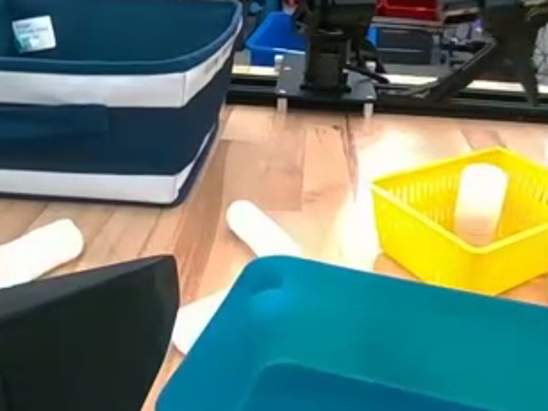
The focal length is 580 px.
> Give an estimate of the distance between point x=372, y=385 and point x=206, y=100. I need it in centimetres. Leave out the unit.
28.0
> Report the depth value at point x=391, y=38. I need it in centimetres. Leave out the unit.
366.8
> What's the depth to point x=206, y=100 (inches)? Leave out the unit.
19.4
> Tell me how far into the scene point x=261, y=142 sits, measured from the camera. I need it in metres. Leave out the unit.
0.621
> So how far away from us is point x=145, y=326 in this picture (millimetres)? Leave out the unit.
97
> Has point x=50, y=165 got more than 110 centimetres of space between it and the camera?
No.
